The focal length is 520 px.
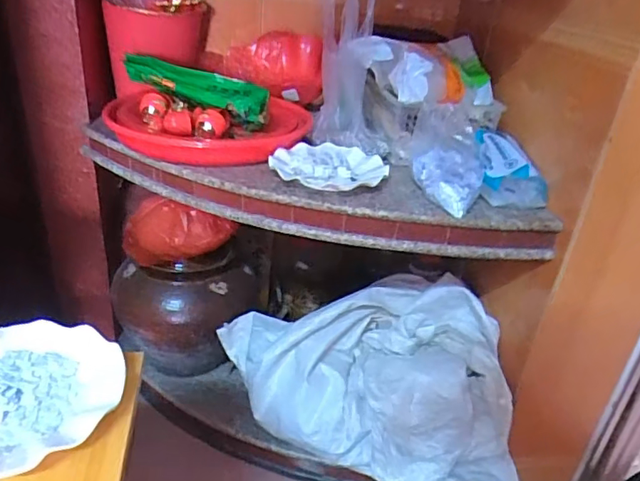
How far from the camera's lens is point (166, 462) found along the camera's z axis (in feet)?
3.353

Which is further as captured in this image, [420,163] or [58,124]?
[58,124]

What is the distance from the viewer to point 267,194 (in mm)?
774

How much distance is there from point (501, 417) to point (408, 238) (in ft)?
1.139

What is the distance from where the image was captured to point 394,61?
84.7 centimetres

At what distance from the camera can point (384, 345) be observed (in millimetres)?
1001

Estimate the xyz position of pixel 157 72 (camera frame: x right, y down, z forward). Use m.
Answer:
(-0.300, -0.311, 0.966)

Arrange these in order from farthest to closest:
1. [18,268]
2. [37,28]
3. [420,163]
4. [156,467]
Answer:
[18,268] > [156,467] > [37,28] > [420,163]

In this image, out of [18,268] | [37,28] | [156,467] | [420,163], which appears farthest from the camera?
[18,268]

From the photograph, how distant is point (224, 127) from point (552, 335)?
0.635 m

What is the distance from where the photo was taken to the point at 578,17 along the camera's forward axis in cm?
72.5

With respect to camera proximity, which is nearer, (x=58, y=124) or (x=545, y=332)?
(x=545, y=332)

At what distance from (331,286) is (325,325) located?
398 mm

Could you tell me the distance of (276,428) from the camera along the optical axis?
37.00 inches

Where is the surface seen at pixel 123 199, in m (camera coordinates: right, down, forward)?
(-0.419, -0.087, 1.112)

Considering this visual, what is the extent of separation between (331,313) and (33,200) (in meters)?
0.661

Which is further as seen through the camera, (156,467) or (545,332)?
(156,467)

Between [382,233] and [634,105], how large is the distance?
0.353 metres

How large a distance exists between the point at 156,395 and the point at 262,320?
320 millimetres

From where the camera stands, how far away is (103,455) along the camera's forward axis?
457 millimetres

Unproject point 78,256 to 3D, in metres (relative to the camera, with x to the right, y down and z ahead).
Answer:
(-0.542, 0.036, 1.171)

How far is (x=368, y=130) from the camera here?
3.018 feet

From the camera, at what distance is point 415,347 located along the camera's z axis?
980 millimetres
